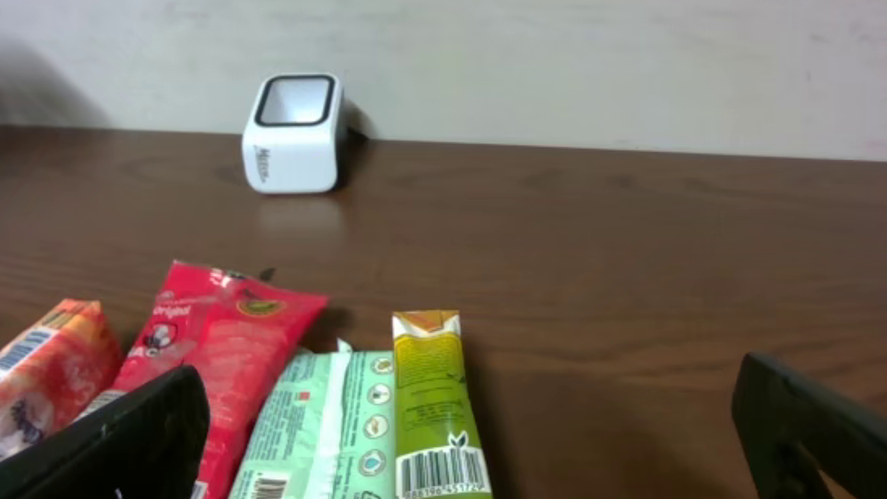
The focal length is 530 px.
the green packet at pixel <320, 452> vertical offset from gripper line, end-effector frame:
down: 134 mm
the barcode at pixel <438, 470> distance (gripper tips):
122 mm
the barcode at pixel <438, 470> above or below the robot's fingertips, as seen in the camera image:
below
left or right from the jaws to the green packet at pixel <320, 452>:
left
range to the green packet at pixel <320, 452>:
247 mm
